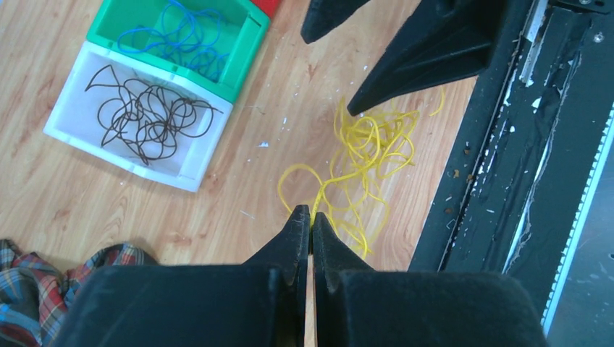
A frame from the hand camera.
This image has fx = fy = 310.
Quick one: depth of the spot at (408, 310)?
About 32 mm
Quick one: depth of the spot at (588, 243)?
About 356 mm
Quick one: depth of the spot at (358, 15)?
About 417 mm
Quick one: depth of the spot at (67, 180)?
About 438 mm
